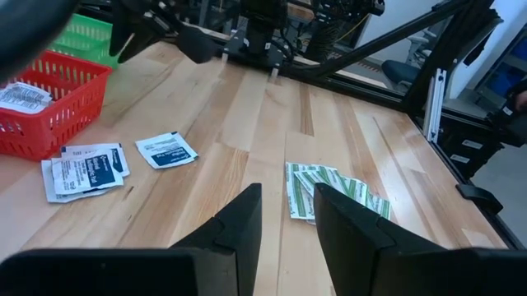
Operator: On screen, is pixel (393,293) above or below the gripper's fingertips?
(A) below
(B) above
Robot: A
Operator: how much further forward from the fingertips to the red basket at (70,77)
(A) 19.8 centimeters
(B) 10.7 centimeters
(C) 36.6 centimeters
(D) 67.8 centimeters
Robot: A
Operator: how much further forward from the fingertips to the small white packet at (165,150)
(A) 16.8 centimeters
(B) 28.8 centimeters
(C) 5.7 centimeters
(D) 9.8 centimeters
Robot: A
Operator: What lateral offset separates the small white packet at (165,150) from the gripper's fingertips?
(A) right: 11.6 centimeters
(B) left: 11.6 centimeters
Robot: B
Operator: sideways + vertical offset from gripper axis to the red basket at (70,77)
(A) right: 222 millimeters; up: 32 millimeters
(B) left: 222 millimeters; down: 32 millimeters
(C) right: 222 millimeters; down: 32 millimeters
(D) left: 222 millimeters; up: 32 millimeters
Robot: D
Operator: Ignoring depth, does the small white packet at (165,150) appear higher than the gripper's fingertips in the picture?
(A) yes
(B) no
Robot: A
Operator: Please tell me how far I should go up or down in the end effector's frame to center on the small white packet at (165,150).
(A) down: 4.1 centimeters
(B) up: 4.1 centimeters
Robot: A
